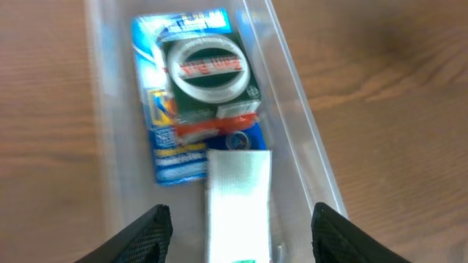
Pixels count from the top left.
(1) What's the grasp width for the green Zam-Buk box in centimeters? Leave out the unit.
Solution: 5.9
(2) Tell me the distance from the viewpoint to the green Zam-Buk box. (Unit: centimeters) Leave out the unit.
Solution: 16.7
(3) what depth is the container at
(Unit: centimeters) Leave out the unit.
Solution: 25.4
